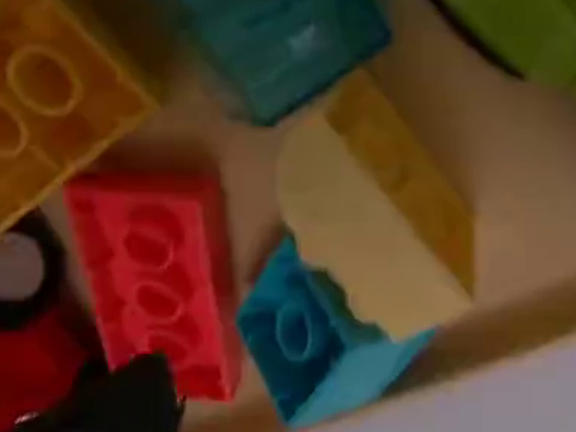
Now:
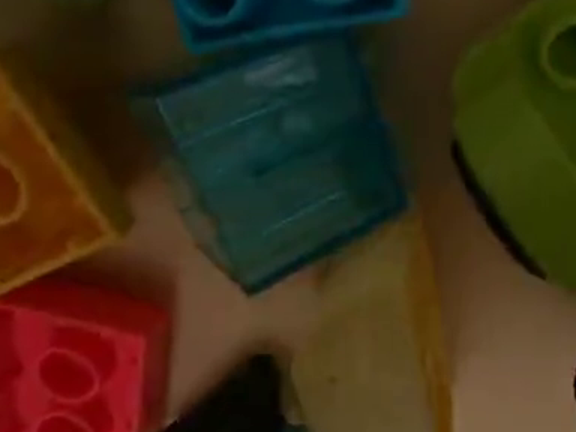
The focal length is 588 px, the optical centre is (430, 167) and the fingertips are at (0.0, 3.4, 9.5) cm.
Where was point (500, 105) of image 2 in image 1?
out of view
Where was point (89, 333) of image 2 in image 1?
[155, 208]
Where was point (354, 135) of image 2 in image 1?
out of view
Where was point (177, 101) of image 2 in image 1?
out of view
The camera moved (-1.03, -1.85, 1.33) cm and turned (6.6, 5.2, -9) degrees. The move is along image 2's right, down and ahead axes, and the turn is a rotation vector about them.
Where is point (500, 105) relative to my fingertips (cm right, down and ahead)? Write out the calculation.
Same point in image 1: out of view, so can't triangulate
Estimated depth ≈ 7.9 cm
Right of the camera = (x - centre x) * depth / focal length = (500 - 430) * 7.9 / 588 = 0.9 cm
Down from the camera = (y - centre y) * depth / focal length = (105 - 167) * 7.9 / 588 = -0.8 cm
From the fingertips = (right, down, depth) - fingertips = (0.9, -0.8, 7.9) - (0.0, 3.4, 9.5) = (0.9, -4.2, -1.6) cm
Would closing now pinch that exact spot? no
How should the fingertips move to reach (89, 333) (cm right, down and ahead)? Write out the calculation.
Same point in image 1: (155, 208)
Lens distortion: small
Corrected for the turn = (155, 208) rotated by (-6.6, -5.2, 9) degrees = (75, 230)
Shift in y = 230 - 333 = -103 px
Pixels from centre = 230 - 167 = 63 px
Depth = (focal length * move down - pixels from centre * move ahead) / shift = (588 * (-1.85) - 63 * 1.33) / (-103) = (-1087.8 - 83.79) / (-103) = -1171.59 / (-103) = 11.4 cm
Right of the camera = (x - centre x) * depth / focal length = (89 - 430) * 11.4 / 588 = -6.6 cm
Down from the camera = (y - centre y) * depth / focal length = (333 - 167) * 11.4 / 588 = 3.2 cm
From the fingertips = (right, down, depth) - fingertips = (-6.6, 3.2, 11.4) - (0.0, 3.4, 9.5) = (-6.6, -0.2, 1.9) cm
Would closing now pinch that exact spot? no
